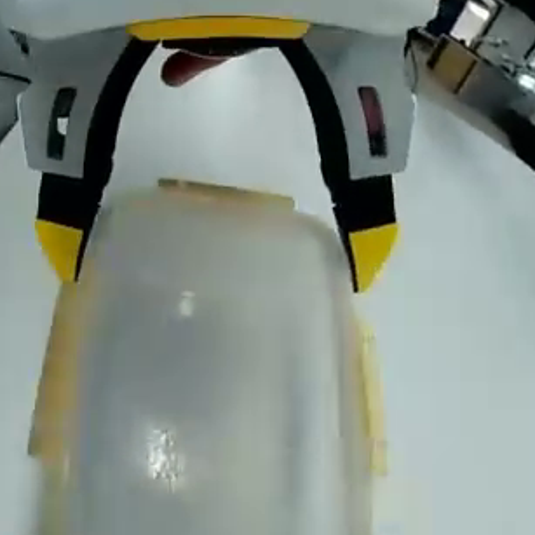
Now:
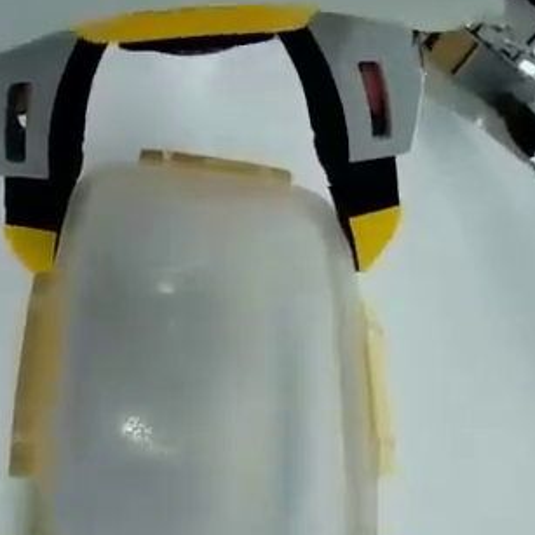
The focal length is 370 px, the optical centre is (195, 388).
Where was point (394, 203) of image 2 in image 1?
on the gripper
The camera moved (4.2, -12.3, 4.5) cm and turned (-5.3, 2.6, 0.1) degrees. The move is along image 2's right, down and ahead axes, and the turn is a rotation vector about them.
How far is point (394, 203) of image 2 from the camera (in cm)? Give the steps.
In image 1: it moves with the camera, so can't triangulate
Depth by eye ≈ 9.9 cm
